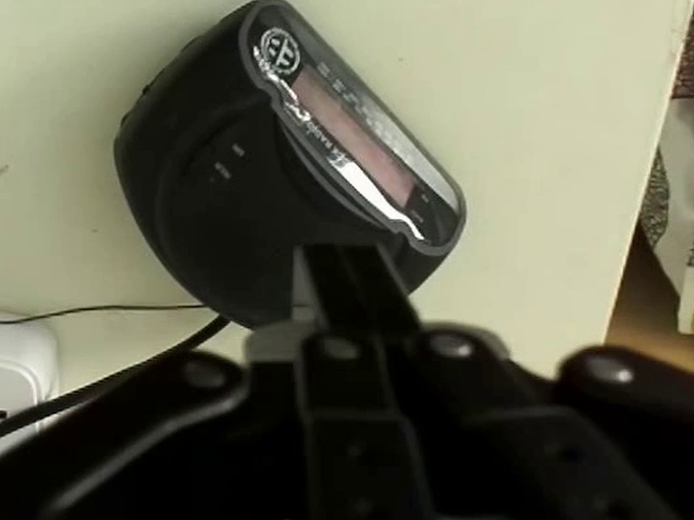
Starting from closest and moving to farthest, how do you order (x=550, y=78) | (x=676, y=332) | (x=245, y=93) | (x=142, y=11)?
(x=245, y=93)
(x=142, y=11)
(x=550, y=78)
(x=676, y=332)

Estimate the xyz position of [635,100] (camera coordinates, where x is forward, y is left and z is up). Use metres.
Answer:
(0.425, -0.117, 0.067)

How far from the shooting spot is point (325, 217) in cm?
37.7

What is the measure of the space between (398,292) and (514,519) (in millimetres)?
55

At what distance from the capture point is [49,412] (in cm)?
41.1

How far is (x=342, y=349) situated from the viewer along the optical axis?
130 mm

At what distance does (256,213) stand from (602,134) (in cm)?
15.6

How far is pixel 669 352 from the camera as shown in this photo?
573mm

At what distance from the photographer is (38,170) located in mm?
407

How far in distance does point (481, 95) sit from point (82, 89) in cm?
16.8

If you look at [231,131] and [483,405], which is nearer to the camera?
[483,405]

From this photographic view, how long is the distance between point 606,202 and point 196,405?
0.358 m

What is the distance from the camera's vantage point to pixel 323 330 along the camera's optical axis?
0.136m

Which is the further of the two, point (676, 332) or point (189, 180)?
point (676, 332)

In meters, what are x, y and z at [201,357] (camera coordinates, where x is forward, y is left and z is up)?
(0.121, 0.018, -0.012)

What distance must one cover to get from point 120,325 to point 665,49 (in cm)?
26.3

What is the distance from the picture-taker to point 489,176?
0.434 metres

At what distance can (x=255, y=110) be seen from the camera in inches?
14.09

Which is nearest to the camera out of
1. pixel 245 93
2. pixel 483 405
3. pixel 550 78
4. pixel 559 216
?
pixel 483 405

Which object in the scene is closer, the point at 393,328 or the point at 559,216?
the point at 393,328

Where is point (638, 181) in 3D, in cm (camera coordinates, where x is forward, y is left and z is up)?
(44.3, -12.2, 3.5)

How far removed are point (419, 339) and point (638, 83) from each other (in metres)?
0.318

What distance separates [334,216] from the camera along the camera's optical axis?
1.236 ft
